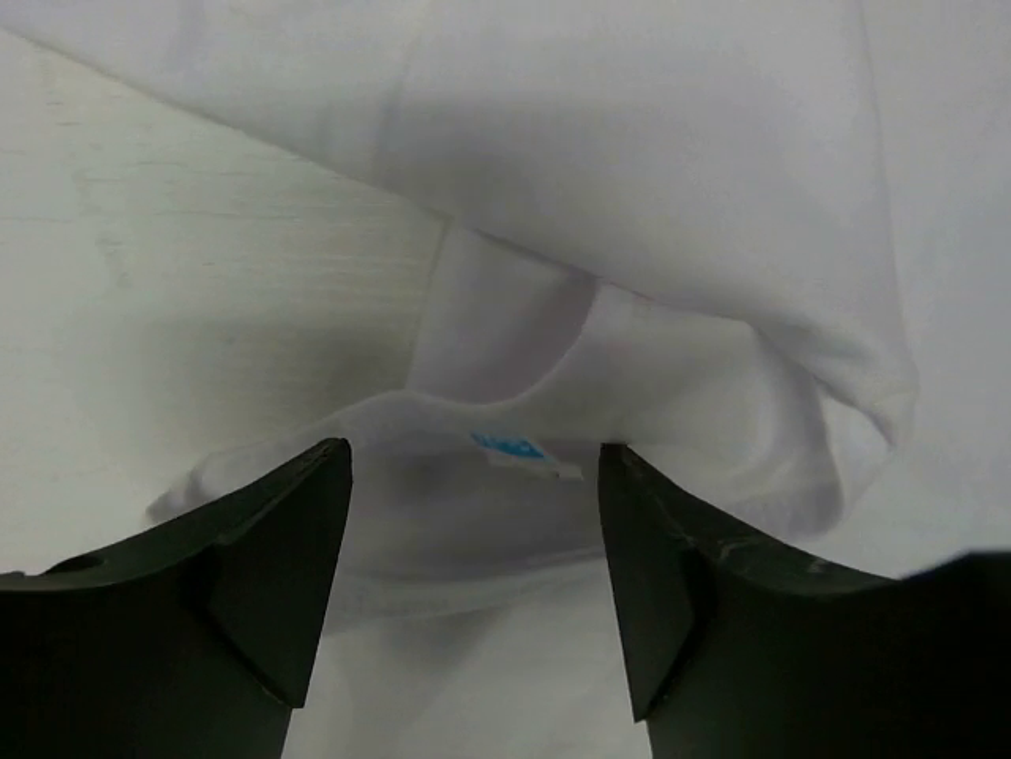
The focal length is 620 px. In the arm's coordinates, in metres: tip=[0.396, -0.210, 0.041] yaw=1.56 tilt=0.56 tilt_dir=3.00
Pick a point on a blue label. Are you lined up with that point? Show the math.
Blue label: pixel (512, 448)
Spot straight below the gripper: (470, 443)
Error right in the image ≈ 0.010 m
Error up in the image ≈ -0.001 m
Image right, in the arm's axes = (cos(yaw), sin(yaw)) = (cos(1.56), sin(1.56)) = (0.011, 1.000)
Image up, in the arm's axes = (-sin(yaw), cos(yaw)) = (-1.000, 0.011)
Move = error right · image right + error up · image up = 0.010 · (0.011, 1.000) + (-0.001) · (-1.000, 0.011) = (0.001, 0.010) m
Goal = tip + move = (0.396, -0.210) + (0.001, 0.010) = (0.397, -0.200) m
Length of the move = √(0.001² + 0.010²) = 0.010 m
Lined up (within 0.02 m)? 0.010 < 0.02, so yes
